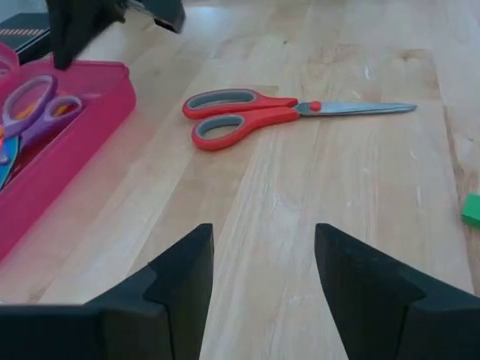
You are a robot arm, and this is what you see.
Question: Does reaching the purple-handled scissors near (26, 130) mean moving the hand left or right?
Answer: That's left.

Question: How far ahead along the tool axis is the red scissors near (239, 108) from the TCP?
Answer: Approx. 190mm.

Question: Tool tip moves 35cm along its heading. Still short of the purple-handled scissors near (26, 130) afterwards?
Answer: No.

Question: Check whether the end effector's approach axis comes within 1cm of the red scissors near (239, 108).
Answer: No.

